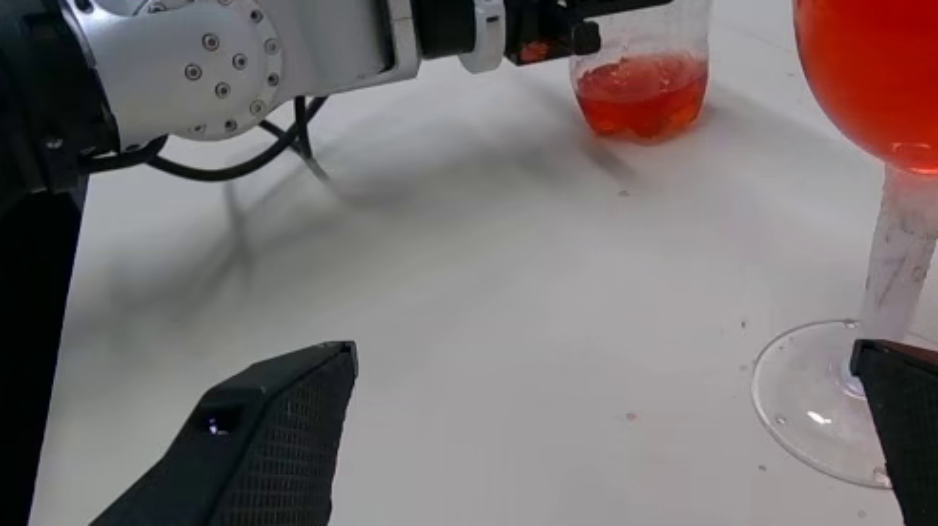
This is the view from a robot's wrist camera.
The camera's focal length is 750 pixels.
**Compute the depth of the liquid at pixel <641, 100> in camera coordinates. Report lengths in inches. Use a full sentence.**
The liquid at pixel <641, 100> appears at a camera distance of 14.5 inches.

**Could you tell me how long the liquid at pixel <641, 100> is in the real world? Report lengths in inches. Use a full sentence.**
The true length of the liquid at pixel <641, 100>, not its pixel size, is 2.5 inches.

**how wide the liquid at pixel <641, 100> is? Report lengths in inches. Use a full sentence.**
The liquid at pixel <641, 100> is roughly 1.7 inches across.

